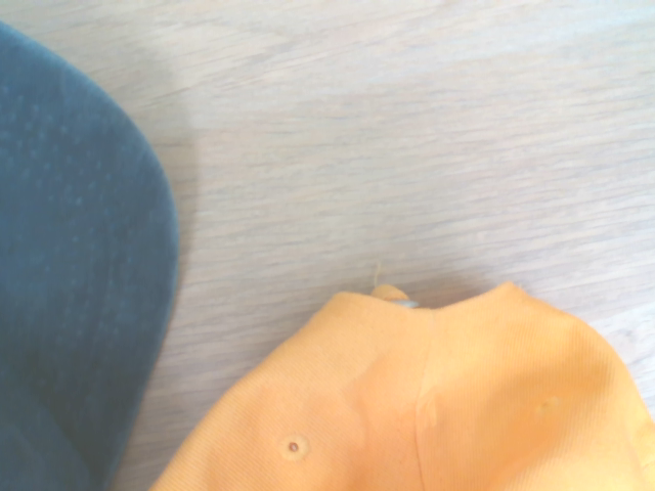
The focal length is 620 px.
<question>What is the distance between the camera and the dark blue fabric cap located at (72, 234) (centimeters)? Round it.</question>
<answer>Around 19 centimeters.</answer>
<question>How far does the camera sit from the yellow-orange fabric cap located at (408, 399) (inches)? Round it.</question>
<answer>7 inches, roughly.</answer>
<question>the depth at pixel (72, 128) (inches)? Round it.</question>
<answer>Somewhere near 7 inches.</answer>
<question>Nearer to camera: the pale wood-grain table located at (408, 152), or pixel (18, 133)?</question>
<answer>Pixel (18, 133) is the nearer one.</answer>
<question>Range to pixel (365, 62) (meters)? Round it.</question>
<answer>Roughly 0.22 meters from the viewpoint.</answer>
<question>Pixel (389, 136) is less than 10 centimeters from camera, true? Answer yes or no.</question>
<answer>no</answer>
